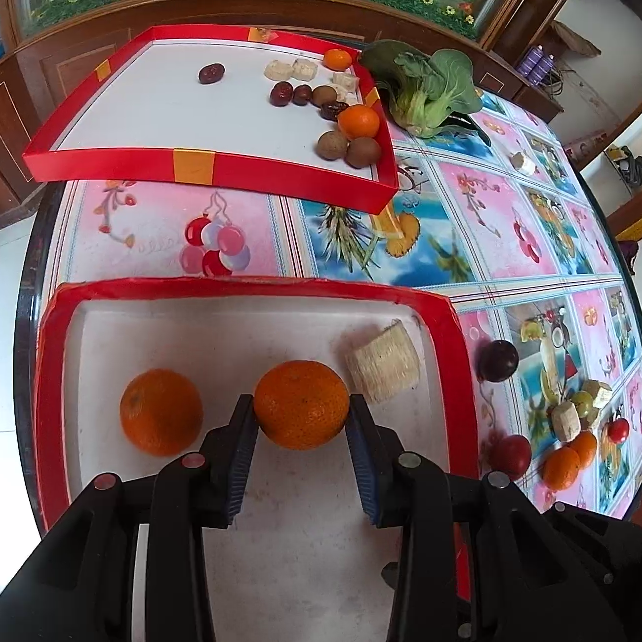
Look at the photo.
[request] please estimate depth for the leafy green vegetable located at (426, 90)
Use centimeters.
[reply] 19.2 centimeters
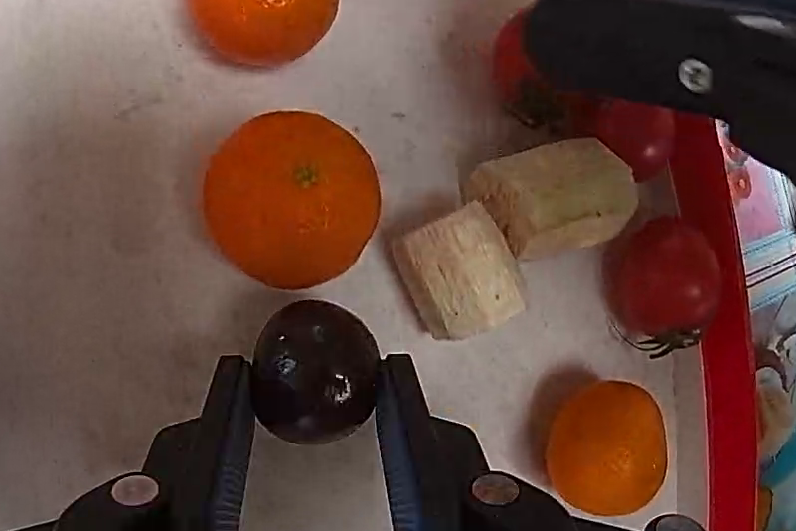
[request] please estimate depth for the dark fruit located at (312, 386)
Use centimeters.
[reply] 11.0 centimeters
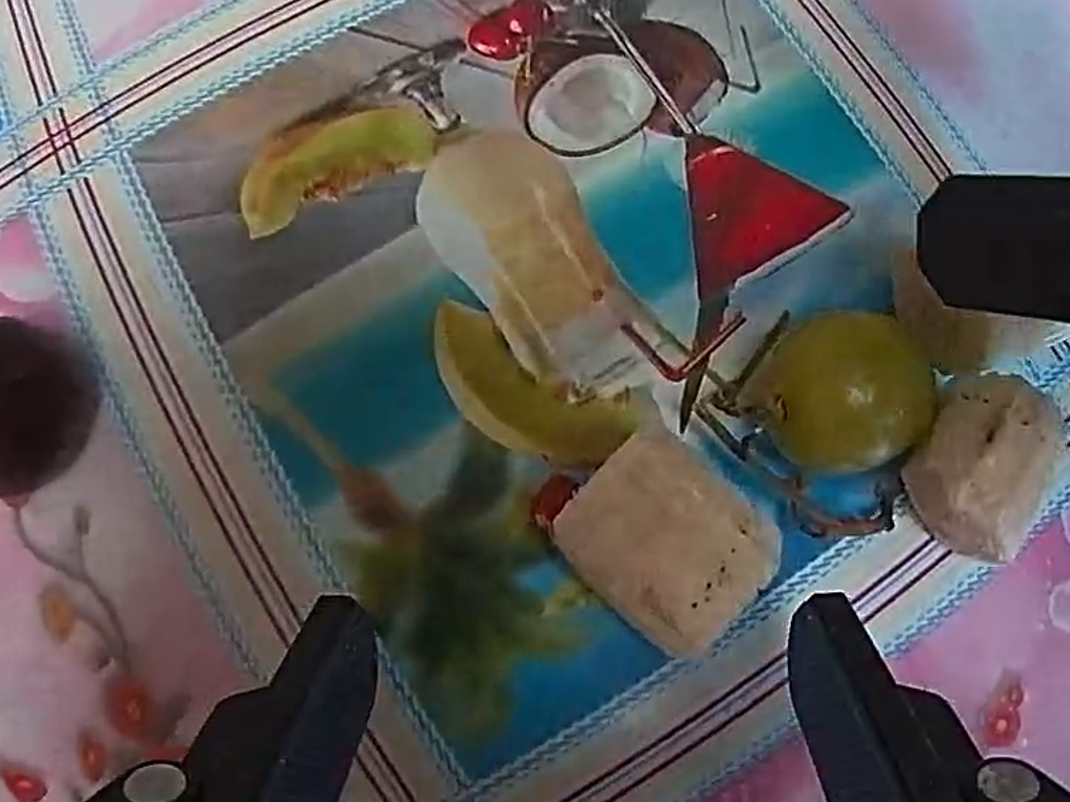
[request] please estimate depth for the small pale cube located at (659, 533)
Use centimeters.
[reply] 11.5 centimeters
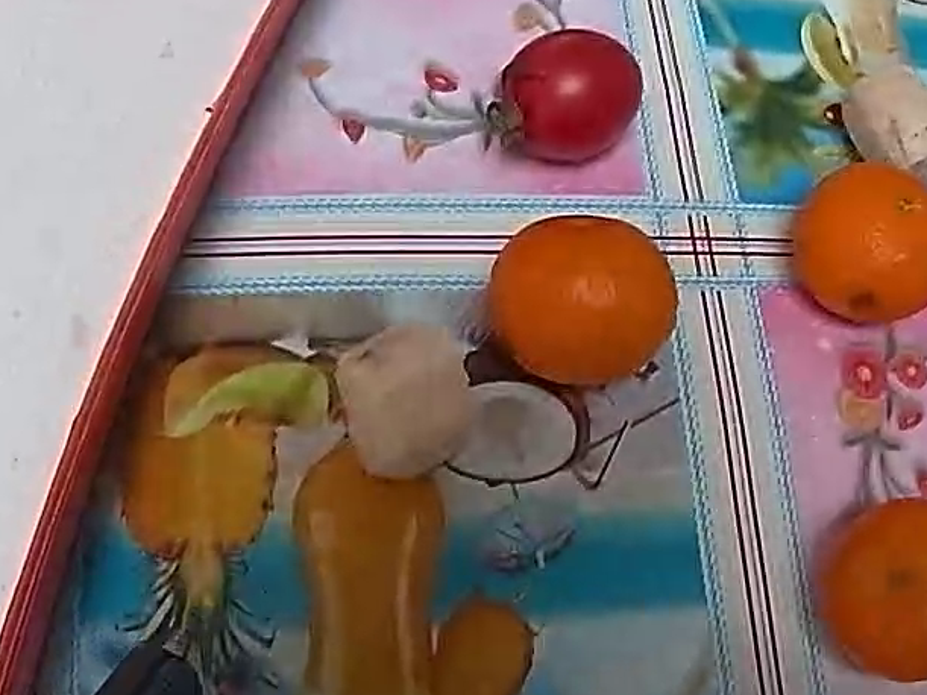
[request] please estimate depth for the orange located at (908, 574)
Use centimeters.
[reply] 16.2 centimeters
